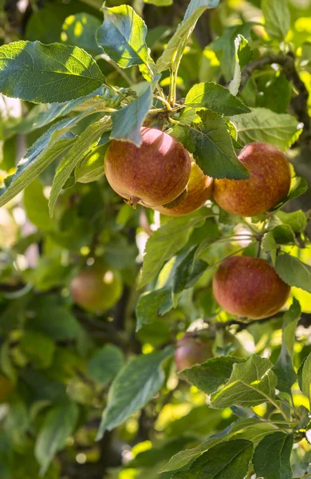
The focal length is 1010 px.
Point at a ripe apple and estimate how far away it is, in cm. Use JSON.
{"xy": [148, 168], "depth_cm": 76.7}
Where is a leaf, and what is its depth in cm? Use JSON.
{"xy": [227, 433], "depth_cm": 79.6}
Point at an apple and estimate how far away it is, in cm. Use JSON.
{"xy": [249, 287], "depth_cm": 91.2}
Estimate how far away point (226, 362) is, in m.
0.85
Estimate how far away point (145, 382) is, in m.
1.11
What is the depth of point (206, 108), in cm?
78.5
